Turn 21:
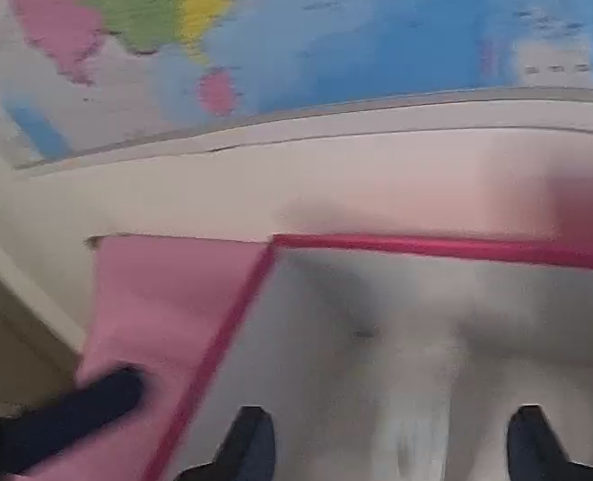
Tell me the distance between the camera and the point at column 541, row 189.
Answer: 217 mm
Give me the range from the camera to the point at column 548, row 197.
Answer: 218 mm
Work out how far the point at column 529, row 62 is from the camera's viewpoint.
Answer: 175 mm
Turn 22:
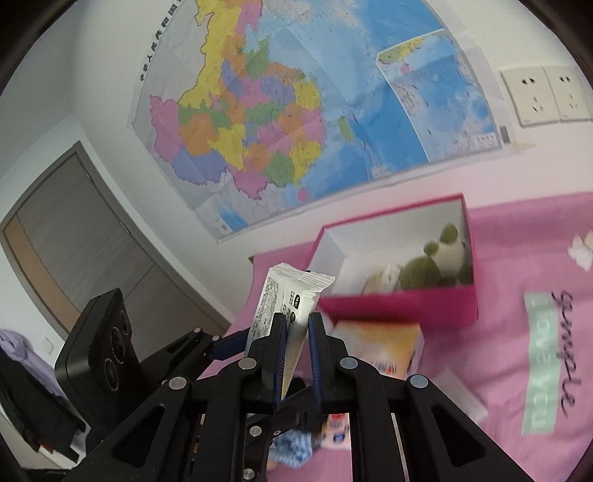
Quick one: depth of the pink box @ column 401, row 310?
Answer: 255 mm
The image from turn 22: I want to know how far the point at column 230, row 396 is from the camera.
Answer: 63 mm
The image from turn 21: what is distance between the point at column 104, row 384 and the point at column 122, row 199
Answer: 362 mm
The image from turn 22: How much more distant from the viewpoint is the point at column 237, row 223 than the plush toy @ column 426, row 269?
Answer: 411 mm
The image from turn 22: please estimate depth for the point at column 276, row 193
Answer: 517 mm
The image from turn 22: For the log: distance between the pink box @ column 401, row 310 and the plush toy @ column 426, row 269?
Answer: 79 mm
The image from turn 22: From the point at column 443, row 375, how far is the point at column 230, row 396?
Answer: 265 mm
